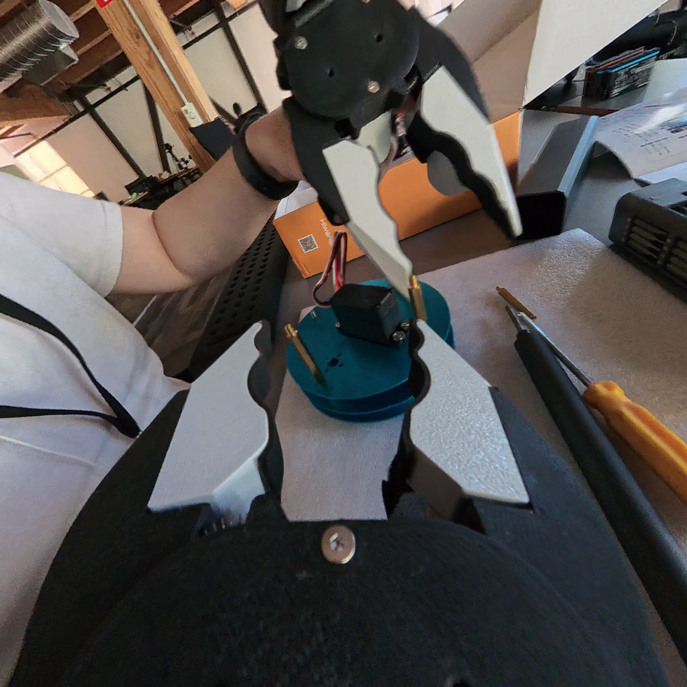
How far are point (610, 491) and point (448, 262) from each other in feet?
0.769

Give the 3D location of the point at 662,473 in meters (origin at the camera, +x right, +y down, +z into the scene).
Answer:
(0.130, 0.053, 0.117)

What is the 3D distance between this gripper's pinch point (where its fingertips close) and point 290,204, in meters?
0.357

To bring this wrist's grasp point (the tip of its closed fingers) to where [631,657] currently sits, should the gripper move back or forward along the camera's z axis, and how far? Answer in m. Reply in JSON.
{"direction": "back", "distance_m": 0.112}

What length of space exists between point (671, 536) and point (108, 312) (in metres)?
0.414

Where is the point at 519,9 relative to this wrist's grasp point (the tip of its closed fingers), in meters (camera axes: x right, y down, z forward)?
(0.288, -0.532, 0.317)

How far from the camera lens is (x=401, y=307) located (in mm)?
204

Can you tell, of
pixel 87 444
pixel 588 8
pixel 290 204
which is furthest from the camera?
pixel 290 204

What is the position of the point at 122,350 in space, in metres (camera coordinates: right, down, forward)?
(-0.219, 0.007, 0.285)

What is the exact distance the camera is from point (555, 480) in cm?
6.4

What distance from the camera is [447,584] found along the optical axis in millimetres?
45

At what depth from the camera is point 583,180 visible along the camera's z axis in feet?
1.030

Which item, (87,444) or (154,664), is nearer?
(154,664)

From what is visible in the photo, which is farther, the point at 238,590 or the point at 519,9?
the point at 519,9

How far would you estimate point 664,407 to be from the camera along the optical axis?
0.466 ft

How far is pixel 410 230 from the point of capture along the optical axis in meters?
0.366

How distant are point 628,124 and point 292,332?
0.466 m

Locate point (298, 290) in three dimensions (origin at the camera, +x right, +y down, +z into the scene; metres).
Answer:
(-0.059, -0.071, 0.384)

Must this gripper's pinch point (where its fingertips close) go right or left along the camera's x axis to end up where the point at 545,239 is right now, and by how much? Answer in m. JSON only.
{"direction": "right", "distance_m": 0.188}

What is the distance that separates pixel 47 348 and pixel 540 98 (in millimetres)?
859

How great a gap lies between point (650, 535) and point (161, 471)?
0.531ft

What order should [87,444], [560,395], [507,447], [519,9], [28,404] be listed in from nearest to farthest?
[507,447] < [560,395] < [28,404] < [87,444] < [519,9]

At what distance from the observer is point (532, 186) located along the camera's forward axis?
25.9 centimetres

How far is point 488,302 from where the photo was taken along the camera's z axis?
0.237 meters

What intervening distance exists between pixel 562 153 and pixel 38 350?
0.488m

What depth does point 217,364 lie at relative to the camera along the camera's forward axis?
0.100 meters

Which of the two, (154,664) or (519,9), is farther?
(519,9)
